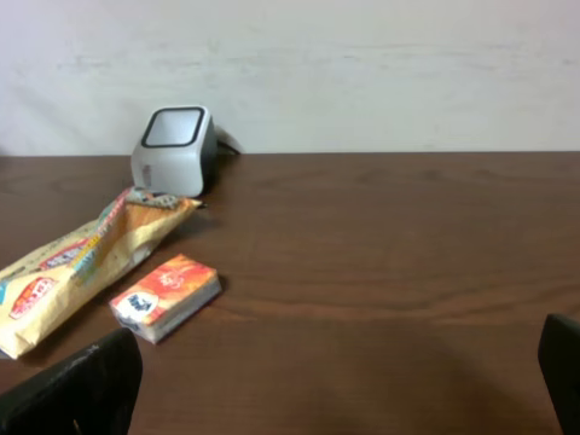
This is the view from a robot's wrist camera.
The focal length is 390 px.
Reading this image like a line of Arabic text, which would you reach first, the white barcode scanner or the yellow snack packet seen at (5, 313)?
the white barcode scanner

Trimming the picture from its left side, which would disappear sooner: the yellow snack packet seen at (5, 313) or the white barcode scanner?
the yellow snack packet

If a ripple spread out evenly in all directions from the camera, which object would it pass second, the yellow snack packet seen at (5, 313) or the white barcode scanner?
the white barcode scanner

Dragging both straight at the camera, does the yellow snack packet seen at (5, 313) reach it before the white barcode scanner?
yes

